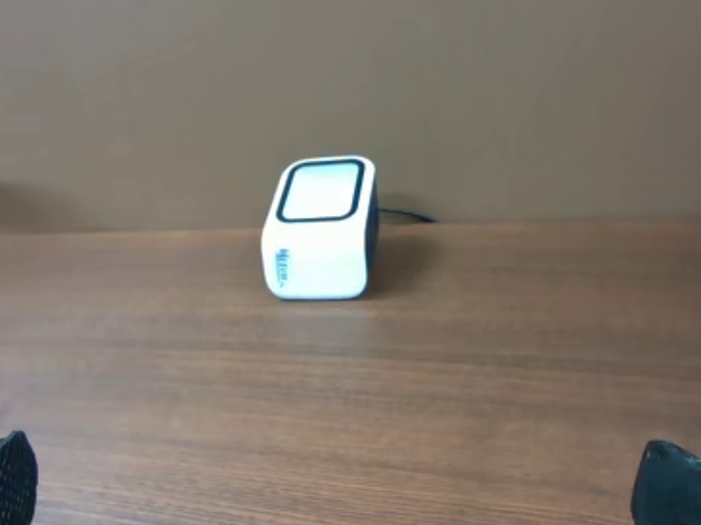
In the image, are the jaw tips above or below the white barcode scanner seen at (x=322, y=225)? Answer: below
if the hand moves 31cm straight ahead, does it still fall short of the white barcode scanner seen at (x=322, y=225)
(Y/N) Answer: Y
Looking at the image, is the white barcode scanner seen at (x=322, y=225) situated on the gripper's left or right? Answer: left
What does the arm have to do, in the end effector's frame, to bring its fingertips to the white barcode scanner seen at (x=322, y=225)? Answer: 1.3cm to the left, 13.1cm down, 40.3cm forward
